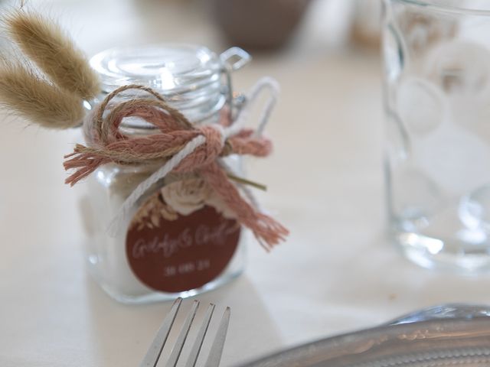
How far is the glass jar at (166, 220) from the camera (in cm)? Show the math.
Edge pixels: (168, 45), (161, 300)
Actual size ≈ 8.0 cm
Apparent size = √((168 − 161)² + (300 − 45)²) = 255 px
Focal length ≈ 1280 px
Depth = focal length × actual size ÷ apparent size = 1280 × 8.0 ÷ 255 = 40.2 cm
